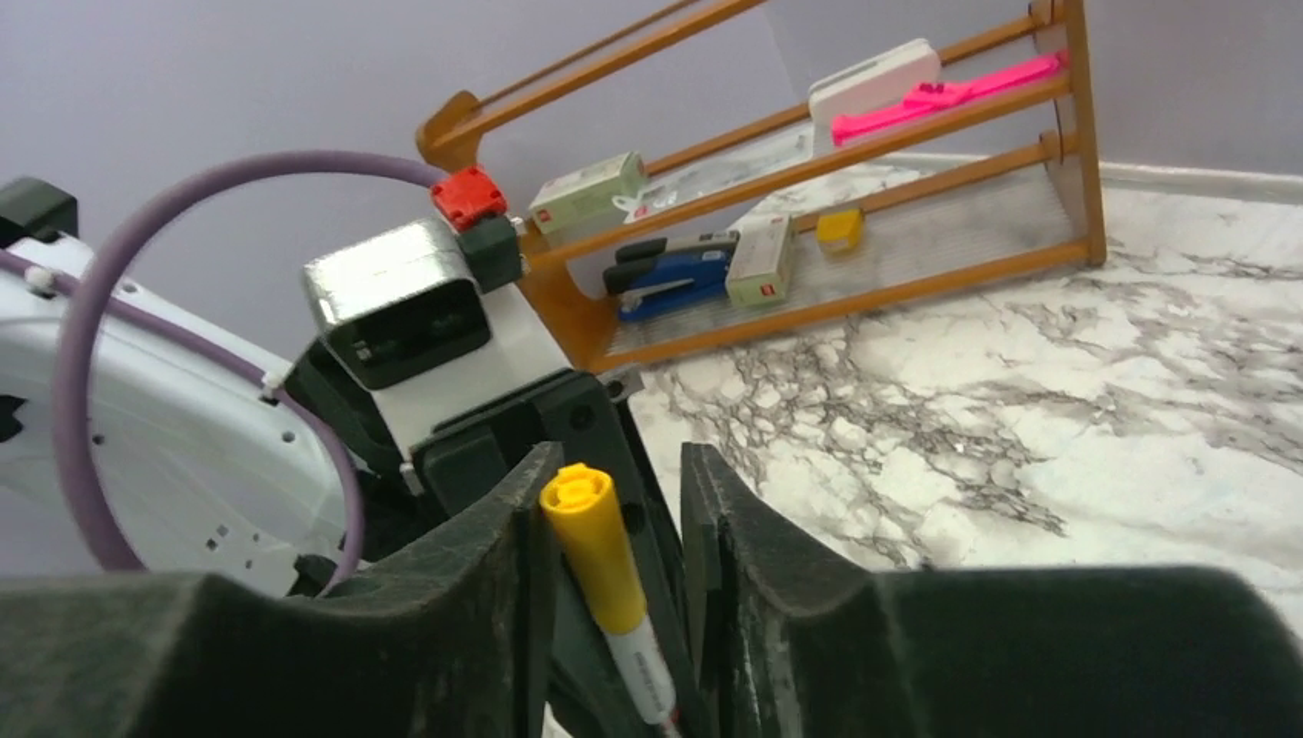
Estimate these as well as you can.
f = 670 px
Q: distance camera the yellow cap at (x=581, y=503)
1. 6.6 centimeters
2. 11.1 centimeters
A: 2
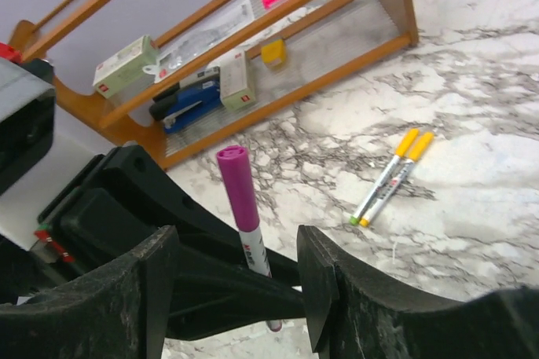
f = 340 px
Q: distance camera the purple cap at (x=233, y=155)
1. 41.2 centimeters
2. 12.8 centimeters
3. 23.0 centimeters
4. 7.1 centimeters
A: 2
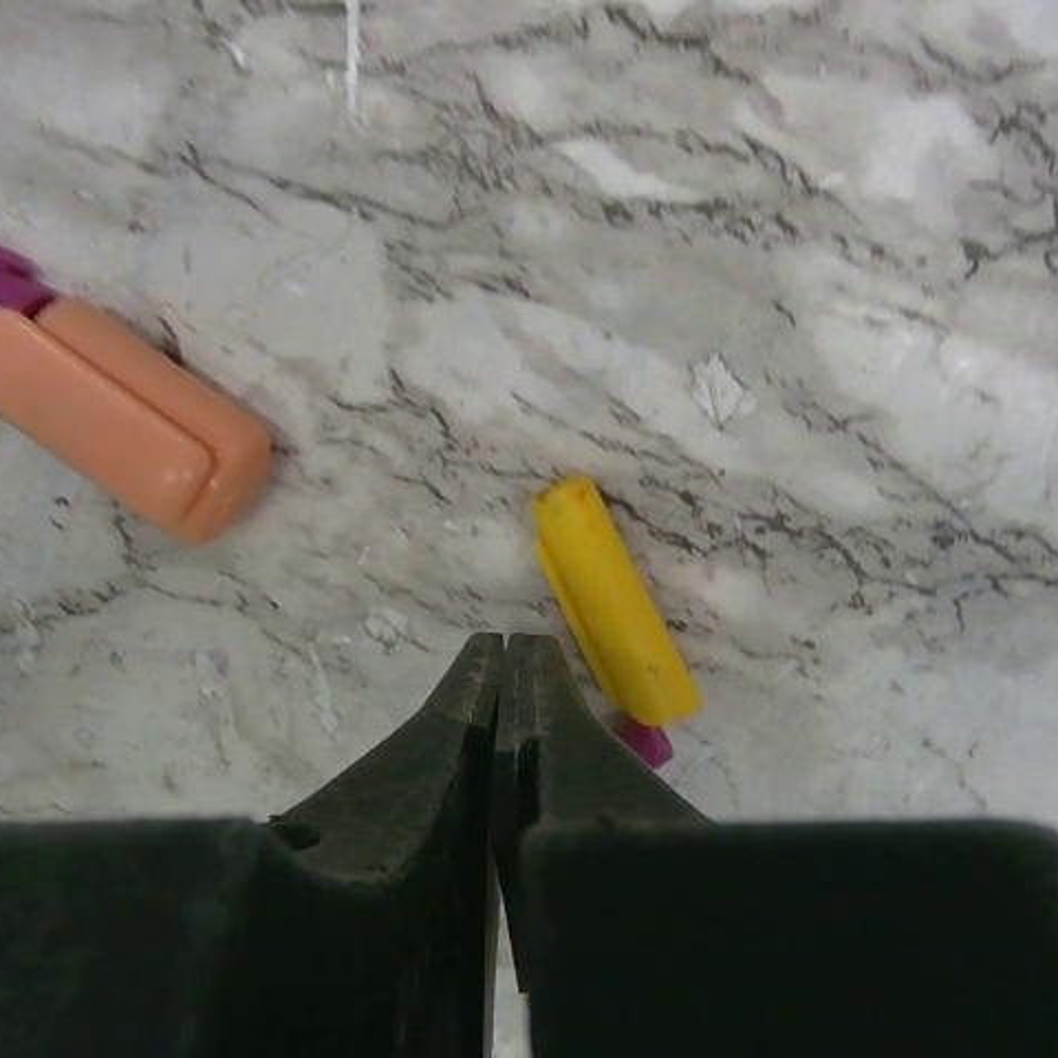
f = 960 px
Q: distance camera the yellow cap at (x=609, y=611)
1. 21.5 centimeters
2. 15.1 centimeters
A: 2
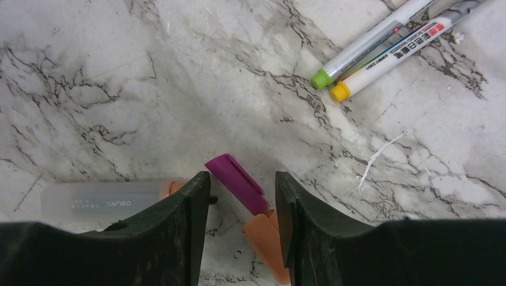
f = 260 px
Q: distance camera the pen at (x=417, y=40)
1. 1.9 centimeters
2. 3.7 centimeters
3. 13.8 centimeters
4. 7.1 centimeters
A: 3
